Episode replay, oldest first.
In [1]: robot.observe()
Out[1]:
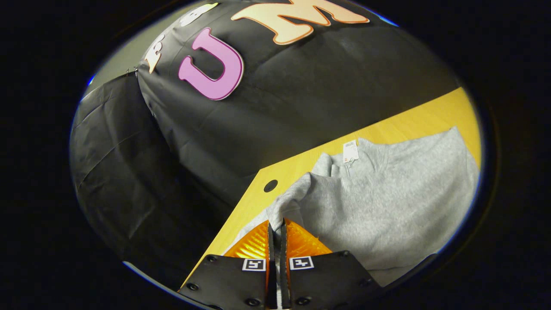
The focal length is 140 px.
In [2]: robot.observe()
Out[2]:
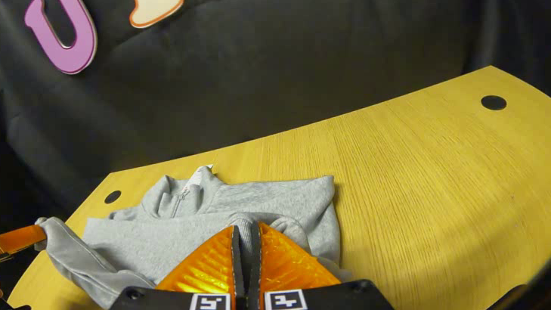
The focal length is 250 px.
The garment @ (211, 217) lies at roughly 34.6 cm from the camera.
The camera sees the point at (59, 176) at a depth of 64.4 cm.
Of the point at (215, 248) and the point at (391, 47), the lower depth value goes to the point at (215, 248).
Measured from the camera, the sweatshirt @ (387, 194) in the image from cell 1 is 15.5 cm away.
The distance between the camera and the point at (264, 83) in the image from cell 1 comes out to 36.1 cm.
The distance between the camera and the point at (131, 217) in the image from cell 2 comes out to 39.8 cm.
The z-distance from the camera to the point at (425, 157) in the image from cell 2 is 31.4 cm.
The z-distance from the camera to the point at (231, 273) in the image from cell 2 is 9.6 cm.
